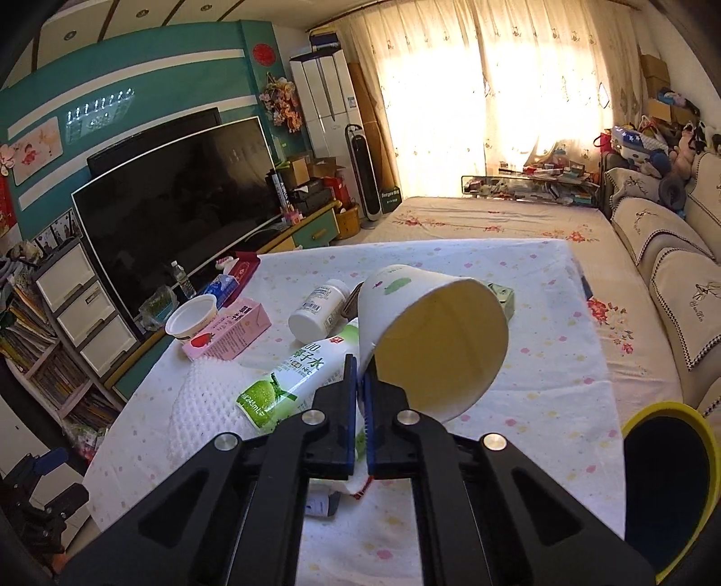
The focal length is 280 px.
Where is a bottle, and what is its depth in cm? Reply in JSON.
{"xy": [293, 374], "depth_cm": 22.4}
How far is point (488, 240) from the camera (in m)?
0.386
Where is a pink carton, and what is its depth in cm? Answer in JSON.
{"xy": [230, 336], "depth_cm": 32.6}
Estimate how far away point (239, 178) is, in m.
1.750
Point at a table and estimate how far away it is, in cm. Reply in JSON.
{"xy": [563, 374], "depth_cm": 20.3}
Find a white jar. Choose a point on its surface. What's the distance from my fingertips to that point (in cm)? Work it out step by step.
Where the fingertips would meet: pixel (360, 371), depth ≈ 12.9 cm
White jar: pixel (320, 307), depth ≈ 31.4 cm
Forward = object depth - fingertip depth = 31.4 - 12.9 = 18.5 cm
Right of the fingertips ≈ -4.4 cm
Down from the fingertips ≈ -2.3 cm
Total distance = √(forward² + right² + down²) = √(18.5² + (-4.4)² + (-2.3)²) = 19.2 cm
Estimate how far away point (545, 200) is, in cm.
181.5
